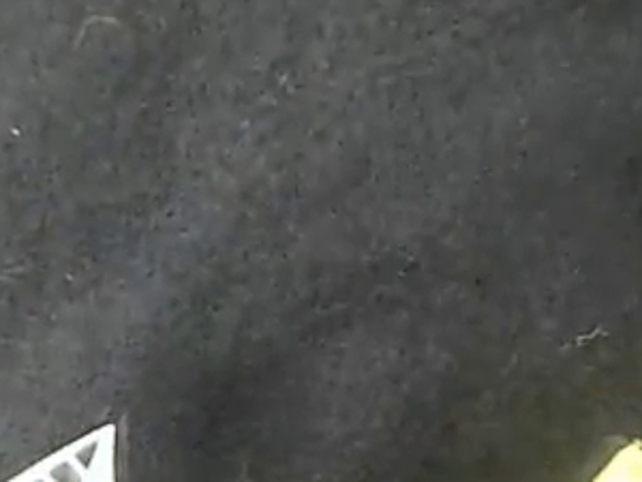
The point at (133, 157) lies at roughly 0.135 m from the camera.
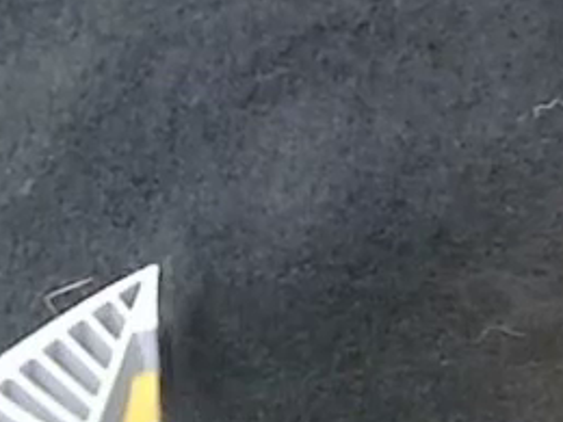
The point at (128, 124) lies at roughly 0.123 m from the camera.
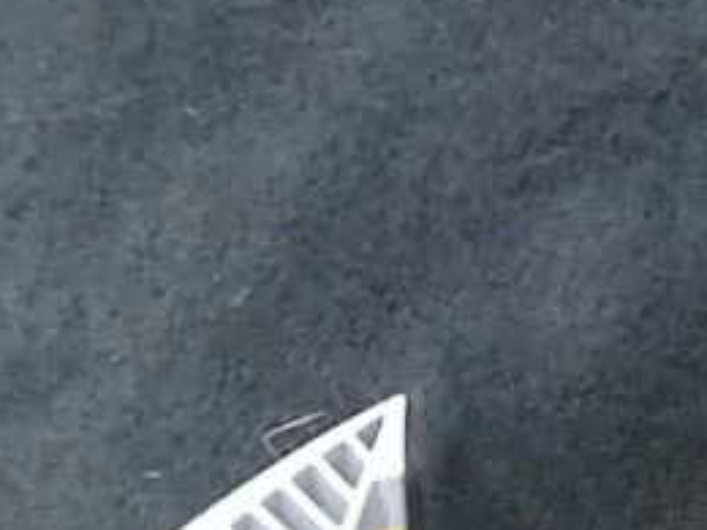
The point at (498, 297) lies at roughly 0.125 m from the camera.
